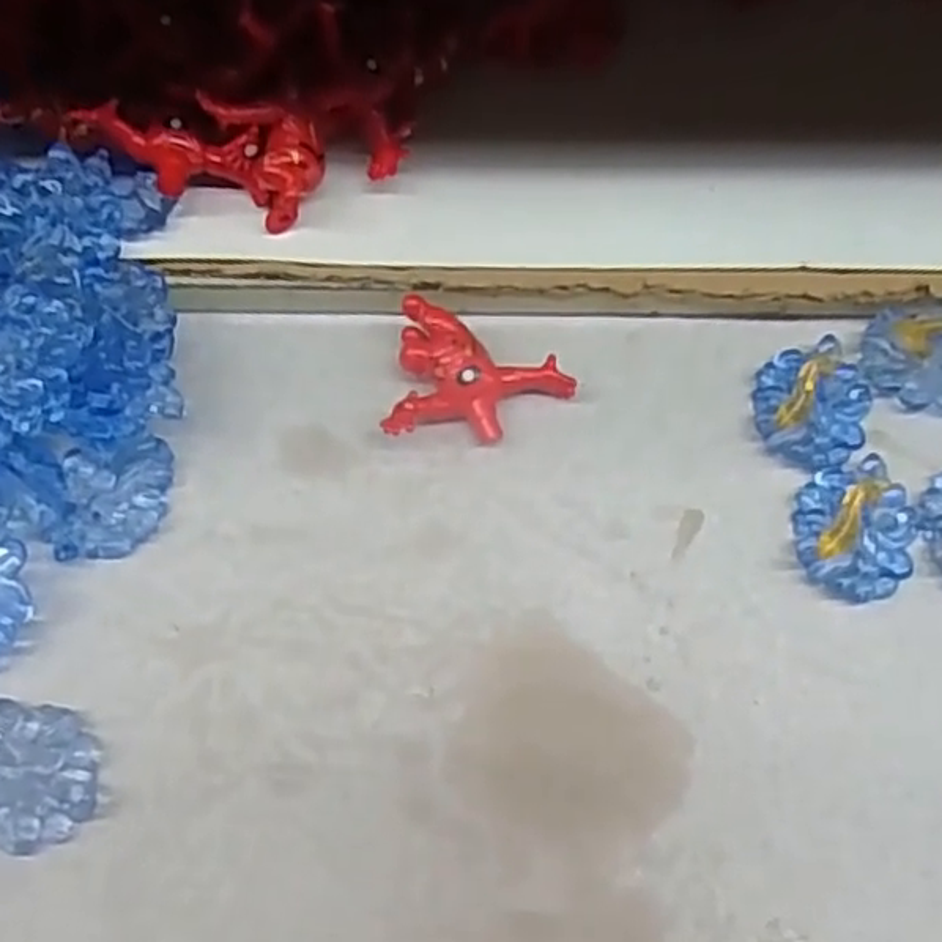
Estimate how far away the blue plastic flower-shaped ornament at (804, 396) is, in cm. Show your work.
Edge pixels: (824, 336), (824, 468)
True size ≈ 3.5 cm
Size in the image = 468 - 336 = 132 px
Focal length ≈ 970 px
Distance from the camera = focal length * true size / size in the image = 970 * 3.5 / 132 = 25.7 cm
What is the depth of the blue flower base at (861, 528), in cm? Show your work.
Edge pixels: (867, 455), (867, 603)
True size ≈ 3.7 cm
Size in the image = 603 - 455 = 148 px
Distance from the camera = focal length * true size / size in the image = 970 * 3.7 / 148 = 24.2 cm
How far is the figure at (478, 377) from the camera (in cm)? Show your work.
Edge pixels: (399, 361), (576, 392)
True size ≈ 4.7 cm
Size in the image = sqrt((576 - 399)^2 + (392 - 361)^2) = 180 px
Distance from the camera = focal length * true size / size in the image = 970 * 4.7 / 180 = 25.3 cm
